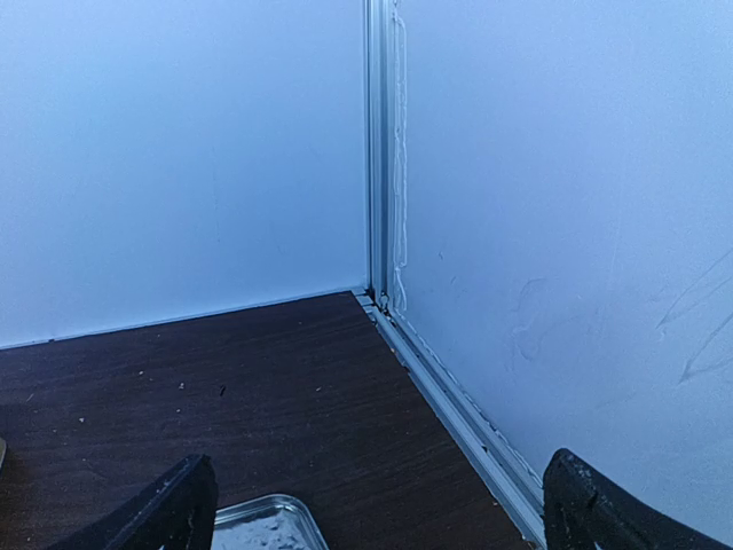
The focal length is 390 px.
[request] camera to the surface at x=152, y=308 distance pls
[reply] 18.1 in
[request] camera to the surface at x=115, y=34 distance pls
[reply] 12.5 in
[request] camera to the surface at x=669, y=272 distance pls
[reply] 6.6 in
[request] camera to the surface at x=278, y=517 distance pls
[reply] 8.8 in
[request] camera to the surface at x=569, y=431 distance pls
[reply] 9.8 in
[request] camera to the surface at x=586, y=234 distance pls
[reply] 8.8 in
